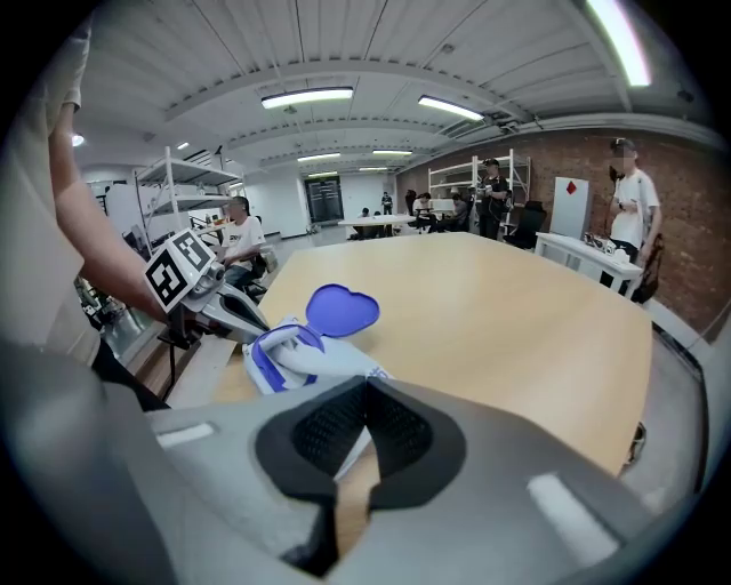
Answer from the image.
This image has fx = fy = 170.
Would you say point (274, 269) is behind point (259, 355), depth-wise, from the camera's view?
yes
Would you say point (267, 210) is behind point (474, 153), depth-wise, from the camera's view?
yes
Would you say point (294, 231) is behind point (331, 136), depth-wise, from the camera's view?
yes
Taking 1 m as the threshold, is point (238, 233) beyond it from the camera?
yes
If you stretched a string from point (474, 153) straight to point (267, 210), how long would it be? No need to be exact. Tell me briefly.
Straight line: 6.8 m.
